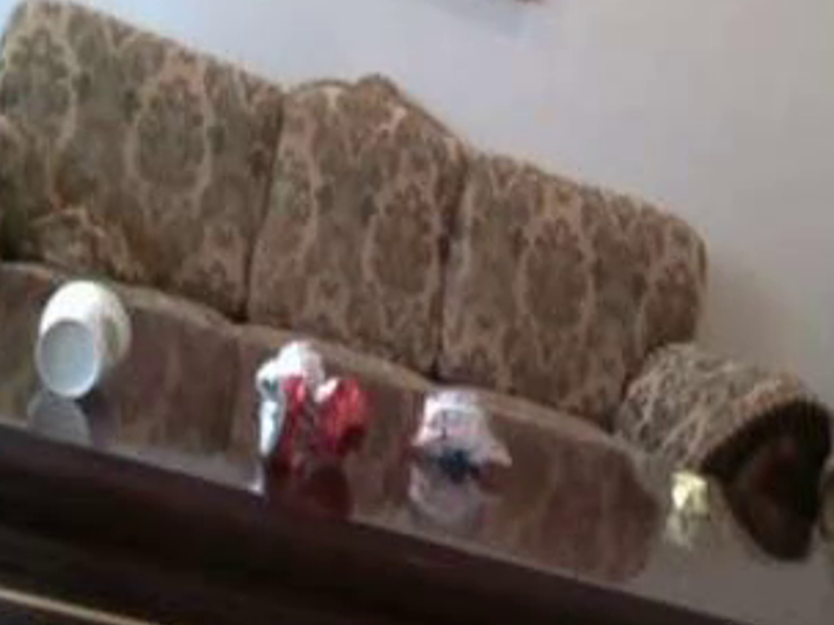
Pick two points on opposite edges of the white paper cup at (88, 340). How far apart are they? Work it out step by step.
Physical size ≈ 7.7 cm
Edge pixels: (39, 340), (127, 340)
Size in pixels = 127 − 39 = 88 px
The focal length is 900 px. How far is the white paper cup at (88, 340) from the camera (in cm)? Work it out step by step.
Depth = focal length × physical size / size in pixels = 900 × 7.7 / 88 = 78.8 cm
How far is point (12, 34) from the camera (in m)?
2.471
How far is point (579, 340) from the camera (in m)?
2.687
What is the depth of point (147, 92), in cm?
252.4
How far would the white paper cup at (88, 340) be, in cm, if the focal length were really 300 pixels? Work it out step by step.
Depth = focal length × physical size / size in pixels = 300 × 7.7 / 88 = 26.2 cm
